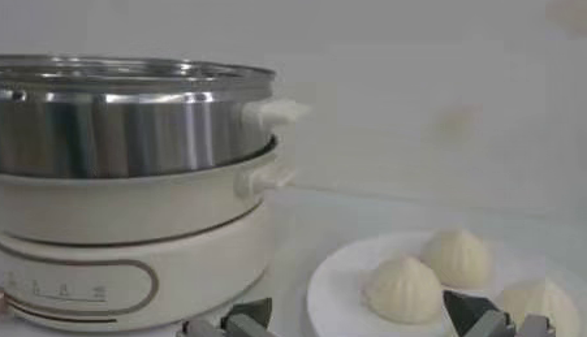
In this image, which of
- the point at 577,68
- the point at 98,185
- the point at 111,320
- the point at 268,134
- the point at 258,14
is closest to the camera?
the point at 98,185

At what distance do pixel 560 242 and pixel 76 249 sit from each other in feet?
2.019

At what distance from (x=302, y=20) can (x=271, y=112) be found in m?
0.394

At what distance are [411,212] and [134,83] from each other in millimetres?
487

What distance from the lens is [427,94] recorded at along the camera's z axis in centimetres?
68.9

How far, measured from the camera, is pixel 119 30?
32.31 inches

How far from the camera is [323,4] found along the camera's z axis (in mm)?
716

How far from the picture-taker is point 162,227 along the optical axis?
373 millimetres

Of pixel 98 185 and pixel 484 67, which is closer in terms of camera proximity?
pixel 98 185

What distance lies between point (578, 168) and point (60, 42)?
0.938 meters

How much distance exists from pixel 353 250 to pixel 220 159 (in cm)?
20.6

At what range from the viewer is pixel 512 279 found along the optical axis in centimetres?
46.9

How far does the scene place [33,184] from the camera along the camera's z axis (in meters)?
0.340

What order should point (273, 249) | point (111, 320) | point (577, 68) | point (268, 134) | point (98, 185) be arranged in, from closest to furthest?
point (98, 185) → point (111, 320) → point (268, 134) → point (273, 249) → point (577, 68)

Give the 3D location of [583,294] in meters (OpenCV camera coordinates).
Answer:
(0.310, 0.134, 0.415)

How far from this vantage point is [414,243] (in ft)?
1.731

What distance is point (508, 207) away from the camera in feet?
2.270

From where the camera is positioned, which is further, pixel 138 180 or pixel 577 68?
pixel 577 68

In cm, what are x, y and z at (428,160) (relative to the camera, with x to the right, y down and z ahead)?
(23.0, -1.3, 71.3)

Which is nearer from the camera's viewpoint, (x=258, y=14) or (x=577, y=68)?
(x=577, y=68)

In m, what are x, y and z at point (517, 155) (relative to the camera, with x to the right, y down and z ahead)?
(0.366, -0.022, 0.669)

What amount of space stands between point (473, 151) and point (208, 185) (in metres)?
0.482

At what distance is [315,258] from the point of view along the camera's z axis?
21.07 inches
